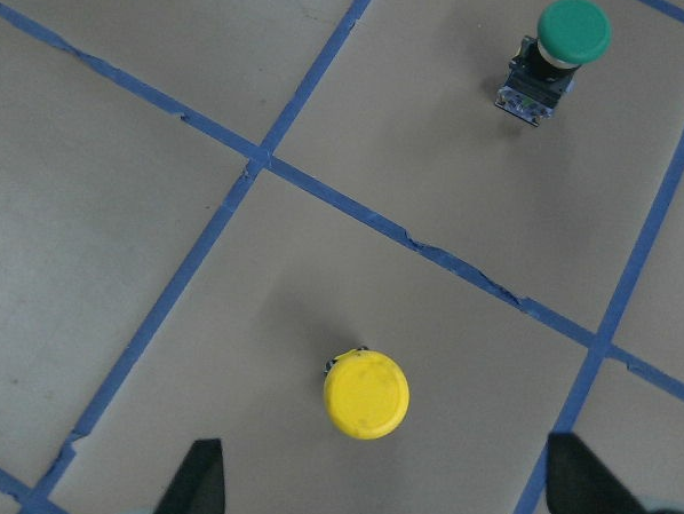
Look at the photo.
Of point 219,487 and point 348,277, which lies nearer to the camera?
A) point 219,487
B) point 348,277
A
Which is nearest the camera out of point 470,174 and point 585,497?
A) point 585,497
B) point 470,174
A
Looking at this photo, what's the depth of point 531,203?
A) 77 mm
B) 161 mm
C) 336 mm
C
Give the 3D distance separating point 531,203 and point 348,277.
A) 210 mm
B) 75 mm
C) 125 mm
D) 44 mm
C
